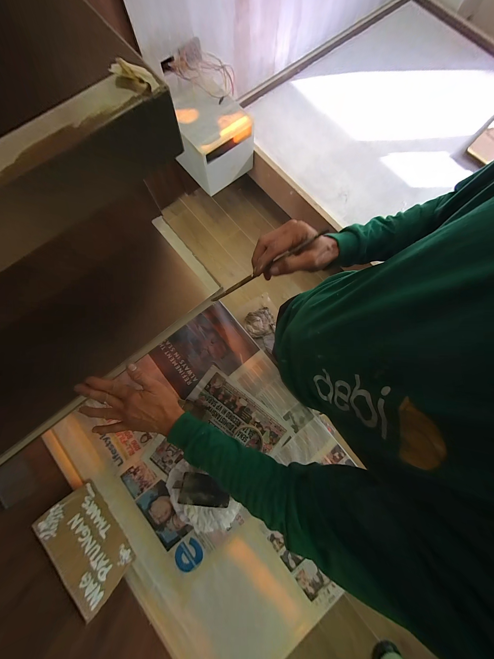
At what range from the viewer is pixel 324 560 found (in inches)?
9.58

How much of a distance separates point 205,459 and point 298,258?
0.361 meters

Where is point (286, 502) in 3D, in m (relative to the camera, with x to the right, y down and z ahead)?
(0.056, 0.247, 0.298)

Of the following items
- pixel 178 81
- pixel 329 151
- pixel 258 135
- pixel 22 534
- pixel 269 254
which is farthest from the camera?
pixel 329 151

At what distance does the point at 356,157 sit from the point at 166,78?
4.027 feet

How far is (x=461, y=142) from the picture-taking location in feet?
4.575

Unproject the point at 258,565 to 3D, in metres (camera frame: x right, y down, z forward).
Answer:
(0.031, 0.626, 0.551)

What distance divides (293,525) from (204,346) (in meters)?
0.452

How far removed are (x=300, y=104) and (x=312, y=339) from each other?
2.011 meters

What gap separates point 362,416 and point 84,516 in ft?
2.241

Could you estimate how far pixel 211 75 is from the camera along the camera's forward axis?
108.3 centimetres

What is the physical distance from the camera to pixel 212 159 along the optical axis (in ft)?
3.760

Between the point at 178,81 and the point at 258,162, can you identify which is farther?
the point at 258,162

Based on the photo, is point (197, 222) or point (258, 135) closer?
point (258, 135)

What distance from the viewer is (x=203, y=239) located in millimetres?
1577

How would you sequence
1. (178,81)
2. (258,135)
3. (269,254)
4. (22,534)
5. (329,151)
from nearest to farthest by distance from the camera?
(269,254) → (22,534) → (178,81) → (258,135) → (329,151)

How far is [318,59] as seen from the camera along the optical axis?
160.4 centimetres

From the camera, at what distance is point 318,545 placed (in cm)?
24.8

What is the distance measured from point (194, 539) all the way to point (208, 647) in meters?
0.212

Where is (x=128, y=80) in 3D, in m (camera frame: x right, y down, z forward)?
(-0.065, -0.136, 0.114)

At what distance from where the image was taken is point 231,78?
45.02 inches

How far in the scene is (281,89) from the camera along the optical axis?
1.524 metres

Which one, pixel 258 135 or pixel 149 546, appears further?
pixel 258 135
